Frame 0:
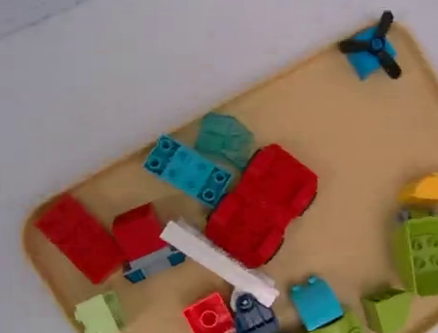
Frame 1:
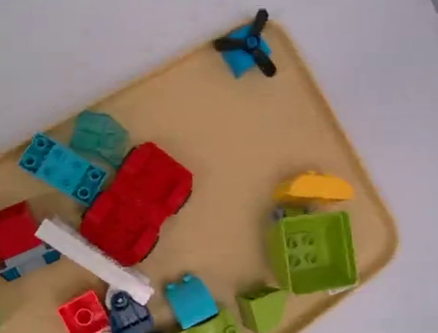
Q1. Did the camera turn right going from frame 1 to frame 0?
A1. No

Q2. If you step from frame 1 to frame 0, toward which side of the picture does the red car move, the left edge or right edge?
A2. Right edge

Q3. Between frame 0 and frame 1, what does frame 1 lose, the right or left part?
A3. Left

